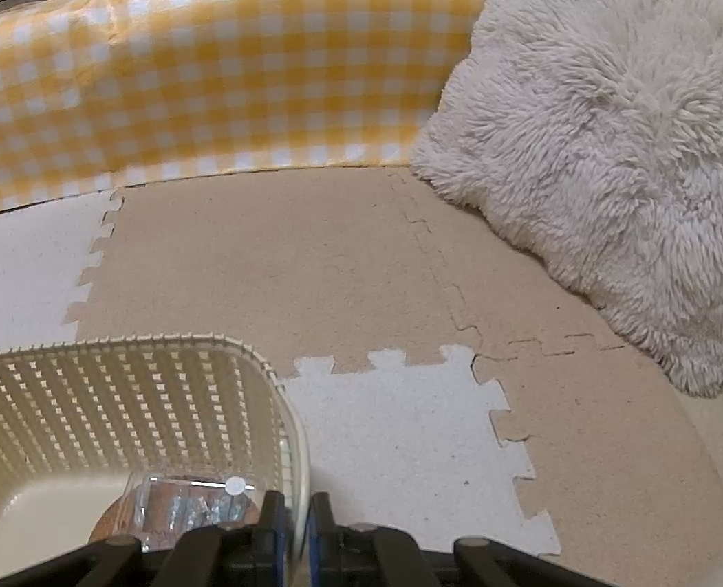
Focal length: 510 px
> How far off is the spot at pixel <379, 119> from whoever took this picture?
52.9cm.
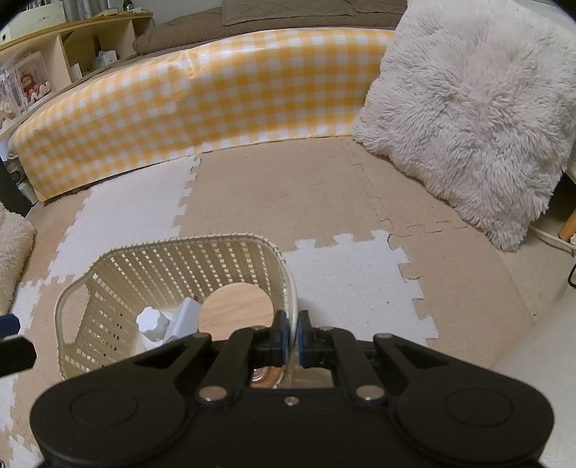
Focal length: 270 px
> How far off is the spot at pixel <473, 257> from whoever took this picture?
28.8cm.
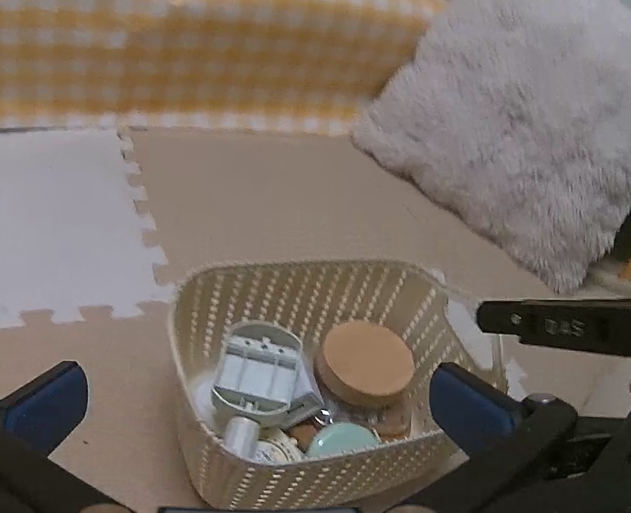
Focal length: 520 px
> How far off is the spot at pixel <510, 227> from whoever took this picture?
59.3cm.
